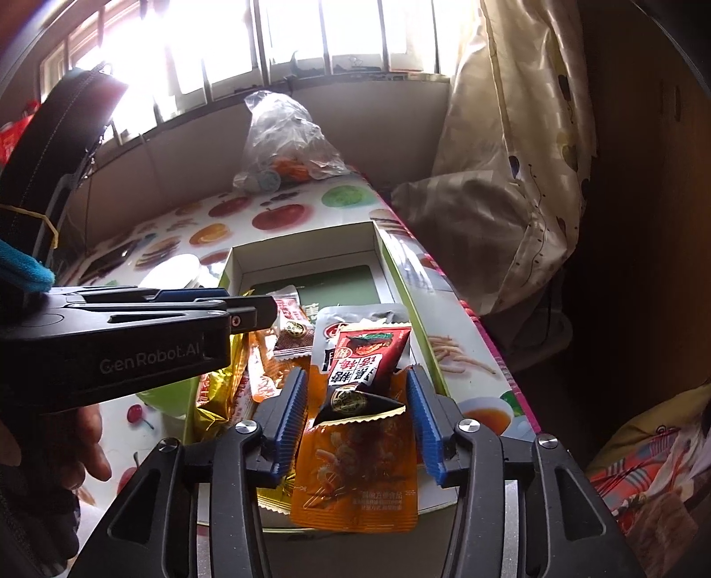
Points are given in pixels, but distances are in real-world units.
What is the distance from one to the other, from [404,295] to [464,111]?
0.573 meters

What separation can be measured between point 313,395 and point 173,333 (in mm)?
83

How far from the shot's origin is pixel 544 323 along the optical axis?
521 millimetres

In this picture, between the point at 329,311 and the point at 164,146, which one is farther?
the point at 164,146

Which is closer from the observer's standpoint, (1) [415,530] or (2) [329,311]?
(1) [415,530]

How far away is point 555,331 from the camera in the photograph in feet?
1.738

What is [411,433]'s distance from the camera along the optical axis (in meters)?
0.111

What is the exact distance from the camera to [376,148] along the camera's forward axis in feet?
1.904

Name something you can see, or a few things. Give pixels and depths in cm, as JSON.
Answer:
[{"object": "orange packet", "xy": [355, 479], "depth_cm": 9.9}]

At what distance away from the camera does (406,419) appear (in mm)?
115

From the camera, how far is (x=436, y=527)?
99 mm

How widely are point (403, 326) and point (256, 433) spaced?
3.57 inches

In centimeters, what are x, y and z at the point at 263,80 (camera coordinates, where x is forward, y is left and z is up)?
(43.9, 20.4, 49.9)

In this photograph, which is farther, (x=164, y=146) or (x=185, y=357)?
(x=164, y=146)

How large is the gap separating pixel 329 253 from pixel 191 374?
0.713 feet

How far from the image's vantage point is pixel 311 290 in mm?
245

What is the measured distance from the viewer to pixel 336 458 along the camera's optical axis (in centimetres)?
10.5

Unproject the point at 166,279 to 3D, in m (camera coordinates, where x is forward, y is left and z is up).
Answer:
(0.189, 0.156, 0.019)
